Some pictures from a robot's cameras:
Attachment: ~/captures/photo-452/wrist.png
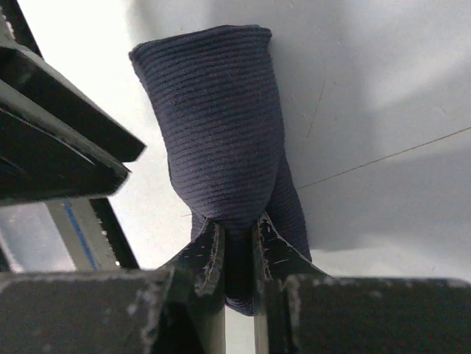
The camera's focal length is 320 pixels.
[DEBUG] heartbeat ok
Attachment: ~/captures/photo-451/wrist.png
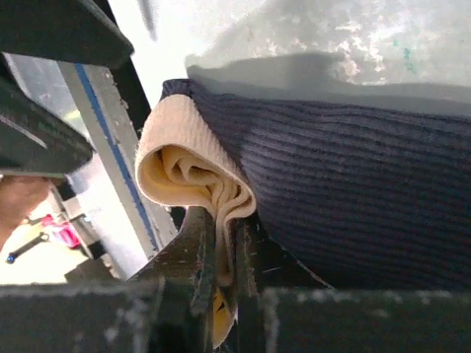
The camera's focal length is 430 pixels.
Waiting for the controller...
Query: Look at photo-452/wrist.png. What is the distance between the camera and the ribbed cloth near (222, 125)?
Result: Its depth is about 4.7 inches.
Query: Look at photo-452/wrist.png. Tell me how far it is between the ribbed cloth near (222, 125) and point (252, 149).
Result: They're about 0.6 inches apart.
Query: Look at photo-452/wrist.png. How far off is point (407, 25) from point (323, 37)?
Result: Looks like 1.1 inches.
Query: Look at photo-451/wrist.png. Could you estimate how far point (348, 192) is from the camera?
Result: Looks like 3.6 inches.
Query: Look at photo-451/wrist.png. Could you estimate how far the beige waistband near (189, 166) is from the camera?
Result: Depth: 5.3 inches.
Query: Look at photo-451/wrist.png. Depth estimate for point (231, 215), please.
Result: The depth is 4.8 inches.
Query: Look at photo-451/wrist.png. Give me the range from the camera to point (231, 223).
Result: Approximately 4.6 inches.
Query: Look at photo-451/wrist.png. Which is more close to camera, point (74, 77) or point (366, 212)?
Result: Pretty sure it's point (366, 212).
